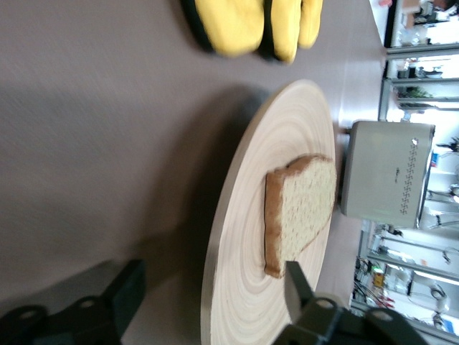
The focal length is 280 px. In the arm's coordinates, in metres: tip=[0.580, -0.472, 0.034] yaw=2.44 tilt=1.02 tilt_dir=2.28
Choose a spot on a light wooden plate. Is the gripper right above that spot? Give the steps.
Light wooden plate: at (242, 301)
Where the gripper would land: (165, 262)
Offset right in the image ≈ 0.075 m
Offset up in the image ≈ -0.074 m
Image right, in the arm's axes = (cos(yaw), sin(yaw)) = (cos(2.44), sin(2.44)) = (-0.764, 0.645)
Image up, in the arm's axes = (-sin(yaw), cos(yaw)) = (-0.645, -0.764)
Move = offset right × image right + offset up × image up = 0.075 × (-0.764, 0.645) + (-0.074) × (-0.645, -0.764) = (-0.010, 0.105) m
New position = tip + move = (0.580, -0.472) + (-0.010, 0.105) = (0.570, -0.367) m
Length of the move = √((-0.010)² + 0.105²) = 0.105 m
Lined up (within 0.02 m)? 0.105 ≥ 0.02, so no
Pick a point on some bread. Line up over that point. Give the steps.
Bread: at (300, 190)
Where the gripper would land: (165, 262)
Offset right in the image ≈ 0.159 m
Offset up in the image ≈ 0.015 m
Image right, in the arm's axes = (cos(yaw), sin(yaw)) = (cos(2.44), sin(2.44)) = (-0.764, 0.645)
Image up, in the arm's axes = (-sin(yaw), cos(yaw)) = (-0.645, -0.764)
Move = offset right × image right + offset up × image up = 0.159 × (-0.764, 0.645) + 0.015 × (-0.645, -0.764) = (-0.131, 0.091) m
New position = tip + move = (0.580, -0.472) + (-0.131, 0.091) = (0.449, -0.381) m
Length of the move = √((-0.131)² + 0.091²) = 0.160 m
Lined up before moving (within 0.02 m)? 0.160 ≥ 0.02, so no
